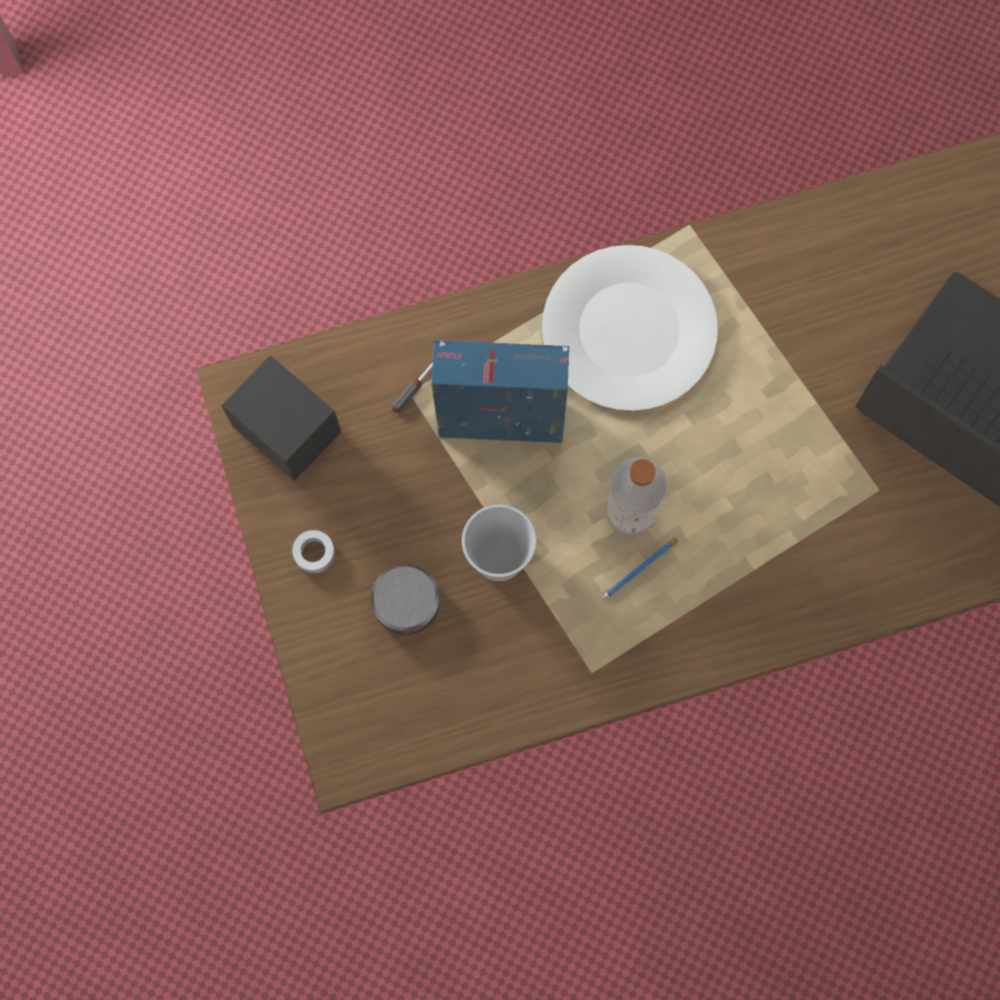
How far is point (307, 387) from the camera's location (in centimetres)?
212.2

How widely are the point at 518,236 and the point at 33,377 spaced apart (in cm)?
87.9

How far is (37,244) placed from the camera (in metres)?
3.001

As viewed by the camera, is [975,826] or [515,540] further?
[975,826]

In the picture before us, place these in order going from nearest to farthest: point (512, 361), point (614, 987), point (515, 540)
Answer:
1. point (512, 361)
2. point (515, 540)
3. point (614, 987)

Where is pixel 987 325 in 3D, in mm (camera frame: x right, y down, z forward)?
(637, -228, 2219)

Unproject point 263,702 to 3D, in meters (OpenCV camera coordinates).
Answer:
(-0.389, 0.333, 2.792)

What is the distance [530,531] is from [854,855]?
0.990 m

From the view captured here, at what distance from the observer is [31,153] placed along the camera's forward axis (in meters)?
3.046

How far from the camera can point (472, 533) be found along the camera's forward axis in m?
2.104

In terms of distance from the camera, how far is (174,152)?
9.990 feet

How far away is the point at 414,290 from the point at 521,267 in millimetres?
192

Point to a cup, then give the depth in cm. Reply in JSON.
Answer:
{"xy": [498, 541], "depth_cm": 215.7}

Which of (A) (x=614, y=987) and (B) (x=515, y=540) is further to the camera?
(A) (x=614, y=987)

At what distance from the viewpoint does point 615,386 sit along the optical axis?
7.225ft

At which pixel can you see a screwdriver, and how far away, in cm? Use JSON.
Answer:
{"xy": [409, 392], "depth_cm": 219.8}

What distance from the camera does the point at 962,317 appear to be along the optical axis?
2.222 m

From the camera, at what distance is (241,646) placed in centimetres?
281.6

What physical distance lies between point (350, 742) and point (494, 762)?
702 mm
